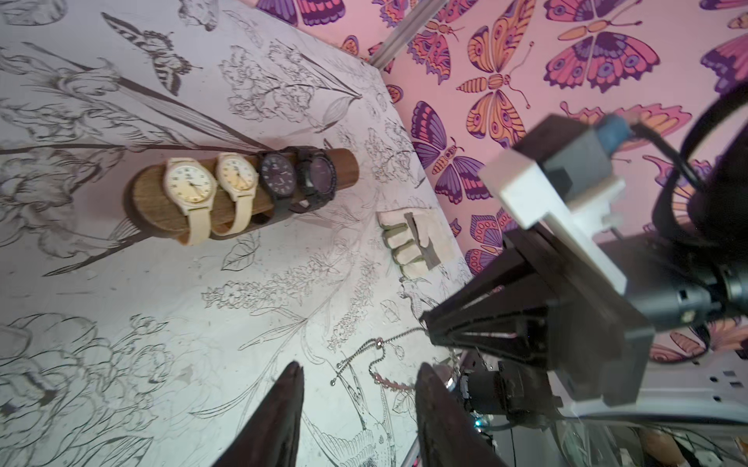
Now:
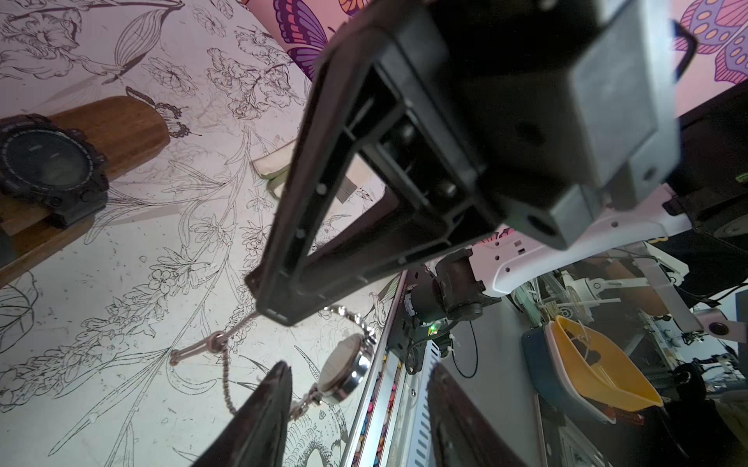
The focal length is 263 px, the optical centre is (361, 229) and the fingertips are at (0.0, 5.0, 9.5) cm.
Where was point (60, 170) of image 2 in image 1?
[320, 181]
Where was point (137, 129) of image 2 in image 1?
[348, 170]
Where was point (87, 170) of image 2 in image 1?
[330, 186]
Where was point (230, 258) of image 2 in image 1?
[351, 275]
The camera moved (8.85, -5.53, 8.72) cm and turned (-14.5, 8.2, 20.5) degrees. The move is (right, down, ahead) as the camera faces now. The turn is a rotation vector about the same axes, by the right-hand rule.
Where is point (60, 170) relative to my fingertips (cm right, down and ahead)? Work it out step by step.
In image 1: (320, 181)
Lens distortion: small
Corrected for the turn = (320, 181) rotated by (14.5, -8.2, -20.5) degrees = (247, 133)
Disparity in x = 247 − 60 = 187 px
Pixels from centre = 247 − 361 = -114 px
Depth = (focal length × move right − pixels from centre × move ahead) ÷ disparity = (263 × 8.85 − (-114) × 8.72) ÷ 187 = (2327.55 − (-994.08)) ÷ 187 = 3321.63 ÷ 187 = 17.8 cm
Right of the camera ≈ -20.5 cm
Down from the camera ≈ -3.8 cm
From the fingertips = (right, down, depth) − fingertips = (-20.5, -3.8, 17.8) − (0.0, 5.0, 9.5) = (-20.5, -8.8, 8.3) cm
Between the fingers? no
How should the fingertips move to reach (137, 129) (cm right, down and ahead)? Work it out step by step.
In image 1: (348, 170)
Lens distortion: small
Corrected for the turn = (348, 170) rotated by (14.5, -8.2, -20.5) degrees = (272, 110)
Disparity in x = 272 − 137 = 135 px
Pixels from centre = 272 − 361 = -89 px
Depth = (focal length × move right − pixels from centre × move ahead) ÷ disparity = (263 × 8.85 − (-89) × 8.72) ÷ 135 = (2327.55 − (-776.08)) ÷ 135 = 3103.63 ÷ 135 = 23.0 cm
Right of the camera ≈ -19.6 cm
Down from the camera ≈ -8.2 cm
From the fingertips = (right, down, depth) − fingertips = (-19.6, -8.2, 23.0) − (0.0, 5.0, 9.5) = (-19.6, -13.2, 13.5) cm
Between the fingers? no
